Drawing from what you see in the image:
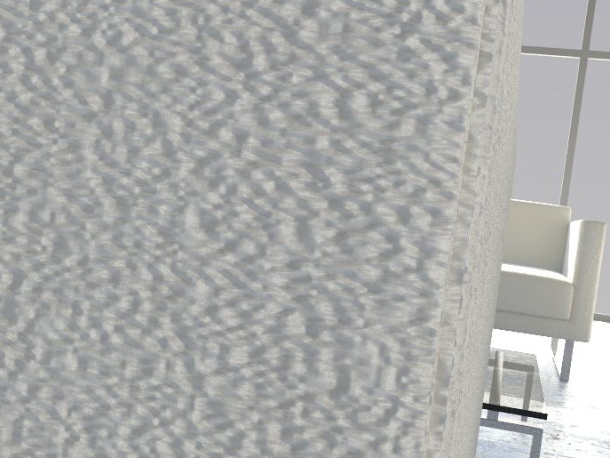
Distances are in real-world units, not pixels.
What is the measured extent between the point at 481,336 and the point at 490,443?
1.68m

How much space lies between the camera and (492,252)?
29 centimetres

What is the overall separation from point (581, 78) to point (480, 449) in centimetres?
398

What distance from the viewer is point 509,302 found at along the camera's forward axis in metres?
2.85

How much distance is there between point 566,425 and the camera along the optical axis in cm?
215

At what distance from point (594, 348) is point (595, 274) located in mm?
1183

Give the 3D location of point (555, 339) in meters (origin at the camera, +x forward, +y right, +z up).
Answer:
(3.55, 1.14, -0.50)

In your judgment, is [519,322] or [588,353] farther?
[588,353]

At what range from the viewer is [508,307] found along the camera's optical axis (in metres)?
2.85

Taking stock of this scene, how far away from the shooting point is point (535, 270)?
2953 mm

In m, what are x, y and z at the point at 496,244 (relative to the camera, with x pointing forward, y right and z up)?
(0.36, 0.09, -0.01)

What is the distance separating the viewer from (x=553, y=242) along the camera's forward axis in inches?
133

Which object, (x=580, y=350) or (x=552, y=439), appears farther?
(x=580, y=350)

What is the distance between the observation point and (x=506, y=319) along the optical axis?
9.40 ft

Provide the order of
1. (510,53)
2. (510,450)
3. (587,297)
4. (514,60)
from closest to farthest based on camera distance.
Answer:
(510,53) → (514,60) → (510,450) → (587,297)

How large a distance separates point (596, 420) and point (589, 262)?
28.0 inches

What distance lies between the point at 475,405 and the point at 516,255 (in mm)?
3156

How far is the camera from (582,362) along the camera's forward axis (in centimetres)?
332

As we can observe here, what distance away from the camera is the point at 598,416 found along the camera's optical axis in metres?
2.31

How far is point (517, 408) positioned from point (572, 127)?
4163 mm

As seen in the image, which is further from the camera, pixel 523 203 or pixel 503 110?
pixel 523 203

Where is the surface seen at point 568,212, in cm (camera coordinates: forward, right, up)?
(338, 114, 7)

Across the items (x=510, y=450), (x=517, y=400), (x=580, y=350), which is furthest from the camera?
(x=580, y=350)
